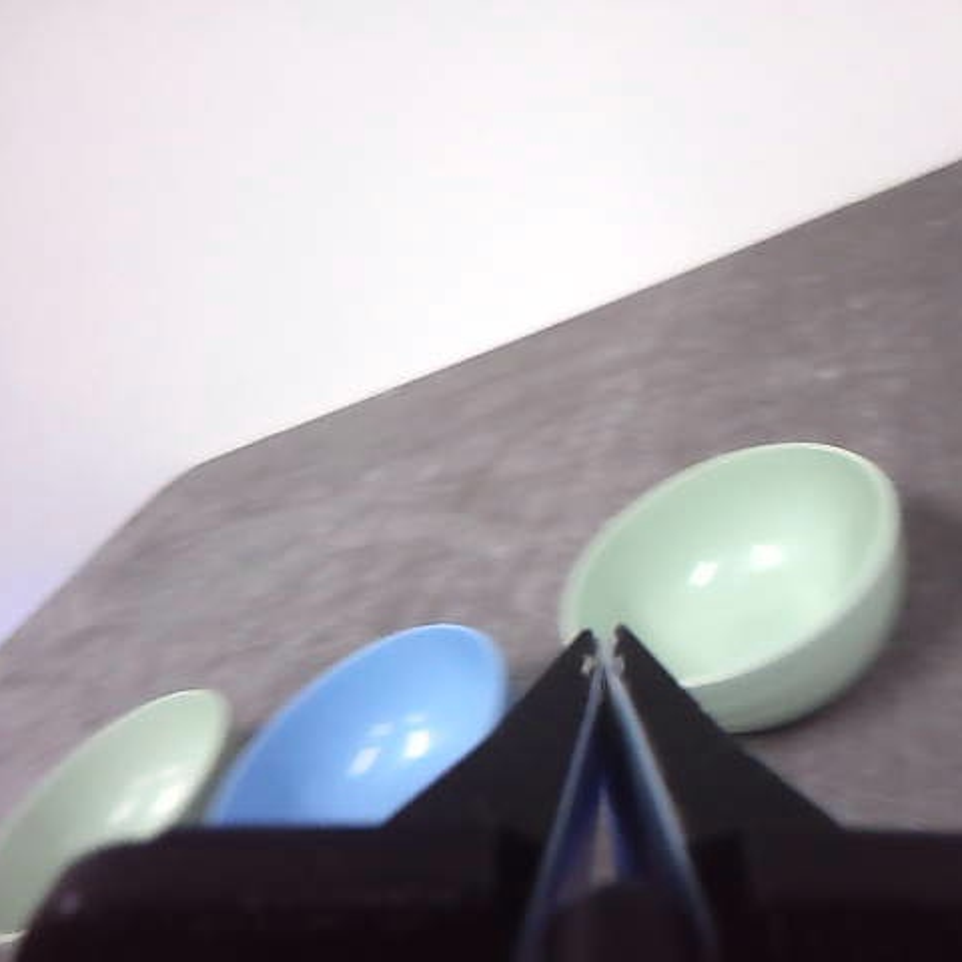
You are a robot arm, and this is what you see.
Operator: The blue bowl at <381, 722> closer than 20in to the fingertips?
Robot: Yep
Operator: The top green bowl at <752, 570> closer than 5in to the fingertips?
Robot: Nope
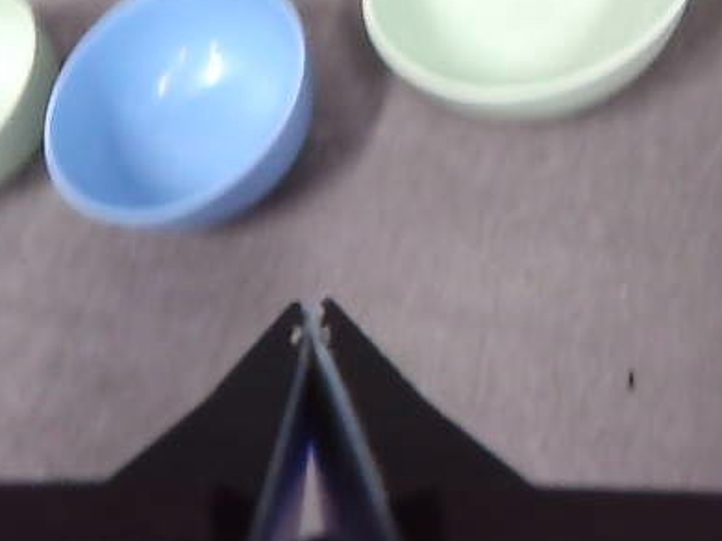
Operator: The blue bowl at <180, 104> closer than 8in to the fingertips?
Robot: Nope
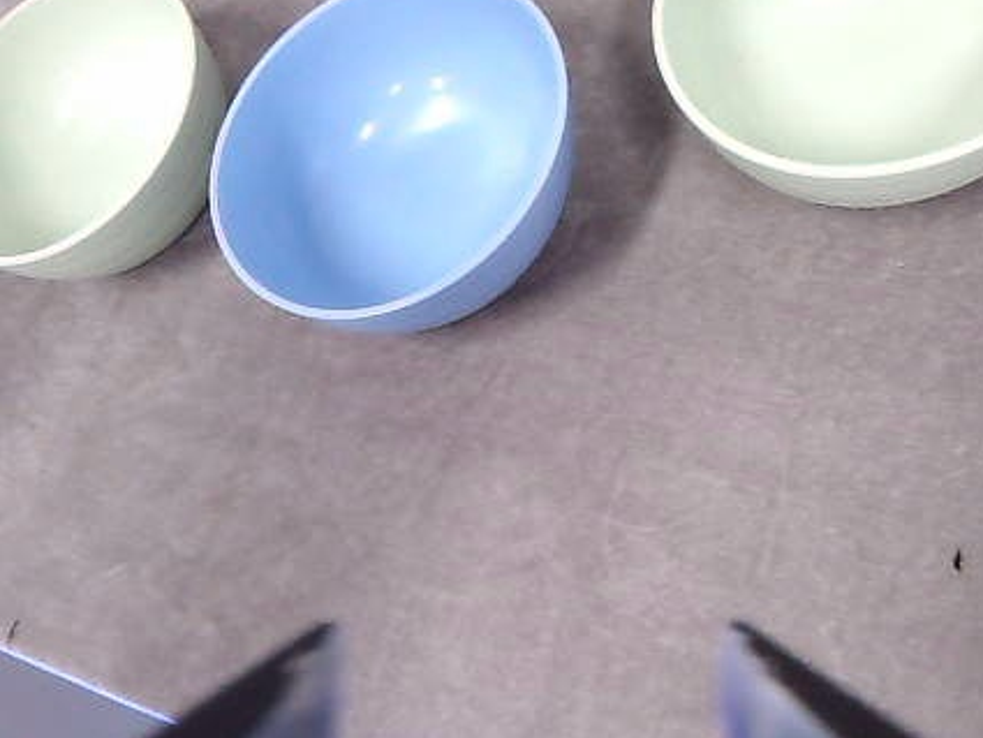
Operator: The blue bowl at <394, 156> closer than 20in to the fingertips?
Robot: Yep
